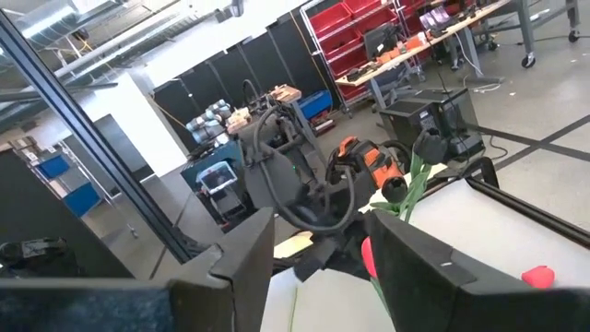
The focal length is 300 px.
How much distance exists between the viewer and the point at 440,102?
2169mm

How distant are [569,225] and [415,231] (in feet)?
2.16

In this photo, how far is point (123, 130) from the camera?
468.4cm

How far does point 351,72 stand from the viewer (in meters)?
3.31

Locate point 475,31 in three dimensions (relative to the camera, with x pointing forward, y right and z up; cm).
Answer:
(373.4, 227.0, 172.7)

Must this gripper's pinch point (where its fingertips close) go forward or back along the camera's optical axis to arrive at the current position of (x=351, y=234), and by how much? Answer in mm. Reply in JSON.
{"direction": "forward", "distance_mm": 258}

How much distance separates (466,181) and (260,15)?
14.109 feet

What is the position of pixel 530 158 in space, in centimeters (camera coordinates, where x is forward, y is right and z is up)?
(200.3, 159.5, 6.8)

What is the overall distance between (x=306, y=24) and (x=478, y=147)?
9.214ft

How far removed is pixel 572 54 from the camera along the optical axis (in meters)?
2.92

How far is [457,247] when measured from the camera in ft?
2.05

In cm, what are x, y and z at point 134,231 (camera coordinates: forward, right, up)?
(438.0, -240.1, -93.2)

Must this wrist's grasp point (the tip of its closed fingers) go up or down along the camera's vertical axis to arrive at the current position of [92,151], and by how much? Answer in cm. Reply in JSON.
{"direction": "up", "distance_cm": 5.3}

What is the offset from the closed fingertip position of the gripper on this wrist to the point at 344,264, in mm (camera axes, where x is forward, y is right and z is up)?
(255, 48, -99)

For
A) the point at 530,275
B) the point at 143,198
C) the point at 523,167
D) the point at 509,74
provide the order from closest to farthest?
the point at 530,275 → the point at 143,198 → the point at 523,167 → the point at 509,74

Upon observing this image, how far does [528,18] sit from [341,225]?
391.3 cm

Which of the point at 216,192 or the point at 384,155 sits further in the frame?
the point at 216,192

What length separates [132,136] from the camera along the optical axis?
469.2 cm

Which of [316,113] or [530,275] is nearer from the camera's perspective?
[530,275]

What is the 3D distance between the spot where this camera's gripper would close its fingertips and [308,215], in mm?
253

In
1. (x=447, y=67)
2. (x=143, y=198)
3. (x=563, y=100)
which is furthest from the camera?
(x=447, y=67)

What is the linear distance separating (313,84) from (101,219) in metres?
3.46

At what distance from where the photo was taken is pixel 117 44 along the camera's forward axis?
4082 mm

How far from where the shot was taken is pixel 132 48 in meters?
4.26

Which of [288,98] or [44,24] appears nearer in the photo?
[288,98]

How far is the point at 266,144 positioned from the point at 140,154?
507.1 cm

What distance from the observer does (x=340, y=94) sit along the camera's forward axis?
14.613 ft
